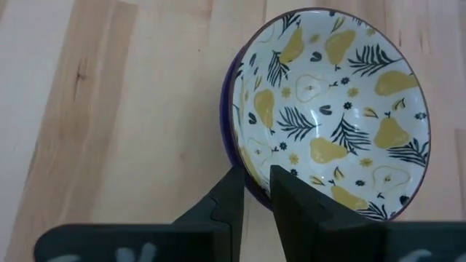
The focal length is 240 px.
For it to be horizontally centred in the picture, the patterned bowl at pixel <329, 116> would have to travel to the left.
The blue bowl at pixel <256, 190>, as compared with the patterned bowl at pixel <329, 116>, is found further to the left in the image.
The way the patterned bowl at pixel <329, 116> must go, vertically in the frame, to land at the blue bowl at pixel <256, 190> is down.
